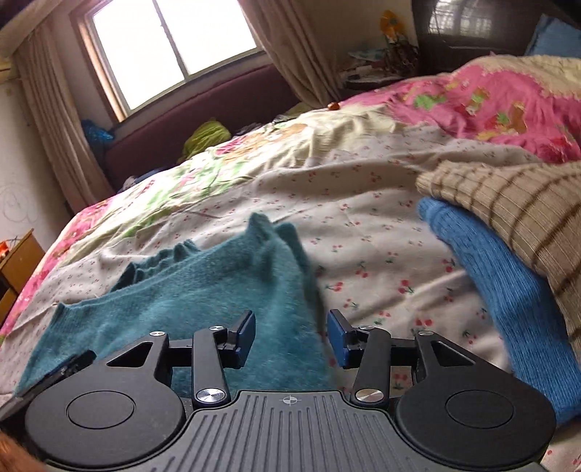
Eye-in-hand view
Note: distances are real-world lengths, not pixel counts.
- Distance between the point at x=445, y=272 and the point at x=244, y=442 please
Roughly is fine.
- 8 in
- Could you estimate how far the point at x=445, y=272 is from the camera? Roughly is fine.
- 8 in
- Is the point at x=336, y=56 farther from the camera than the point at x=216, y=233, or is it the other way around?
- The point at x=336, y=56
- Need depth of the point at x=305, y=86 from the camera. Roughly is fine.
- 63 in
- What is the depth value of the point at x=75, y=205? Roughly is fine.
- 70 in
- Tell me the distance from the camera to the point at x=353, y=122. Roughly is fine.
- 23 in
